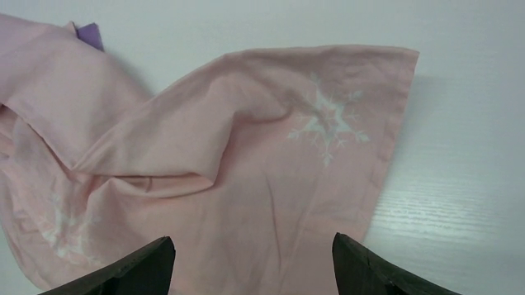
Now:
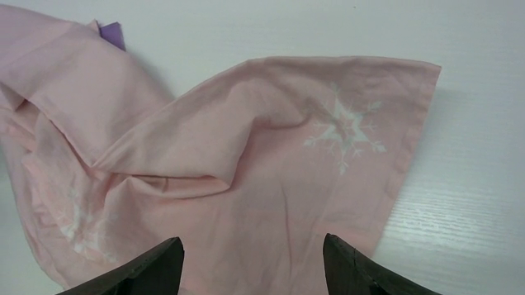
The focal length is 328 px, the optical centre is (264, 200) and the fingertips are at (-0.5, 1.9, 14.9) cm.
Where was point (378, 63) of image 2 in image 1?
[357, 51]
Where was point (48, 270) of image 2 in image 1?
[32, 277]
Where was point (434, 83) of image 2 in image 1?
[413, 69]
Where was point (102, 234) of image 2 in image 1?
[86, 237]
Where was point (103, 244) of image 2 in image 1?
[87, 247]
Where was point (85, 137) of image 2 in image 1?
[64, 140]
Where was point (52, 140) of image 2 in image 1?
[31, 145]
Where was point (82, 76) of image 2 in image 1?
[60, 78]
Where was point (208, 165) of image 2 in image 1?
[191, 162]
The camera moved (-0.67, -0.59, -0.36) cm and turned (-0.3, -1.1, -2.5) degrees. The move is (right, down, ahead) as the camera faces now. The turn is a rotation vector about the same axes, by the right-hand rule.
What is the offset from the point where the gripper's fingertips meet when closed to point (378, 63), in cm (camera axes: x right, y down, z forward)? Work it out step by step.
Match in image 1: (357, 51)
Lens distortion: small
With the camera's turn undone = (357, 51) rotated by (0.3, 1.1, 2.5) degrees = (371, 52)
Parallax in y = 52 - 63 = -11 px
Pixels from centre = 52 - 200 = -148 px
Depth = (focal length · move down - pixels from centre · move ahead) / parallax = (328 · (-0.59) - (-148) · (-0.36)) / (-11) = (-193.52 - 53.28) / (-11) = -246.8 / (-11) = 22.4 cm
Right of the camera ≈ 8.0 cm
Down from the camera ≈ -9.5 cm
From the fingertips = (right, down, depth) - fingertips = (8.0, -9.5, 22.4) - (-0.5, 1.9, 14.9) = (8.5, -11.4, 7.5) cm
Would the fingertips close on that exact spot? no
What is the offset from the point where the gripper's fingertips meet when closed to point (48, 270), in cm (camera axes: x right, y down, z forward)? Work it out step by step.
Match in image 1: (32, 277)
Lens distortion: small
With the camera's turn undone = (32, 277) rotated by (0.3, 1.1, 2.5) degrees = (39, 264)
Parallax in x = 39 - 48 = -9 px, too small to triangulate
Depth by eye ≈ 31.4 cm
Right of the camera ≈ -21.0 cm
Down from the camera ≈ 6.8 cm
From the fingertips = (right, down, depth) - fingertips = (-21.0, 6.8, 31.4) - (-0.5, 1.9, 14.9) = (-20.5, 4.9, 16.5) cm
Would the fingertips close on that exact spot? no
